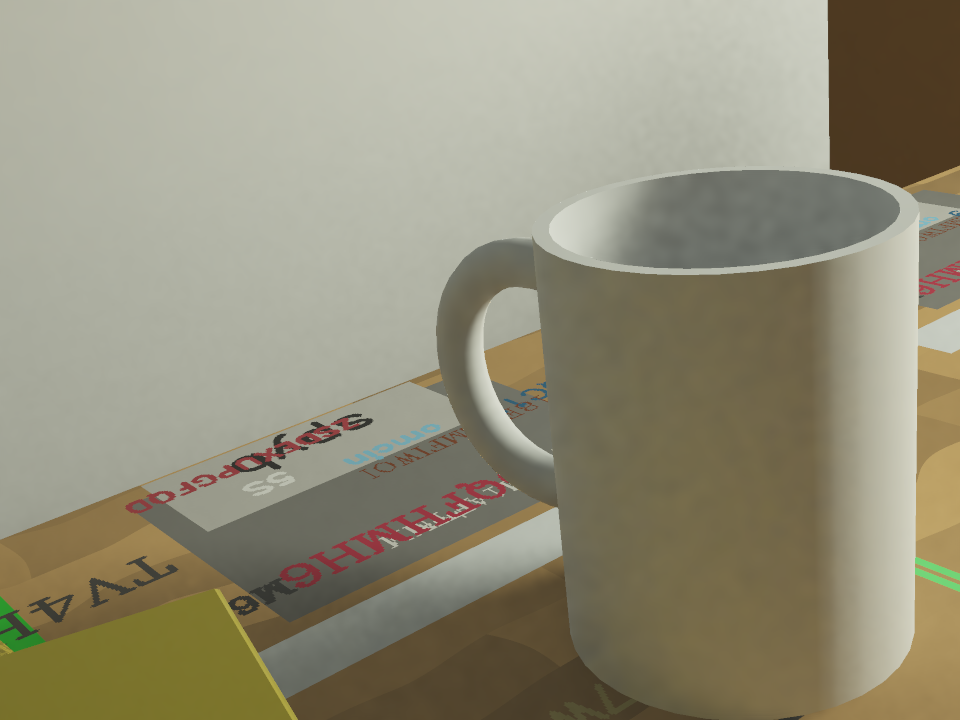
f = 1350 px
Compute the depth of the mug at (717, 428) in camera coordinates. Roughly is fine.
21 centimeters
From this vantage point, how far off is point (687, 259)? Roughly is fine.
27 centimeters
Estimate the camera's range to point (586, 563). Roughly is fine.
24 centimeters
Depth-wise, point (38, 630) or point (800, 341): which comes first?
point (800, 341)
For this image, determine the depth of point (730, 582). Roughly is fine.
22 centimeters
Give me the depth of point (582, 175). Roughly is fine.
68 centimeters
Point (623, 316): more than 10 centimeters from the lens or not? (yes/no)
yes
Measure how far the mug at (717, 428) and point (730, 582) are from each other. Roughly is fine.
3 centimeters
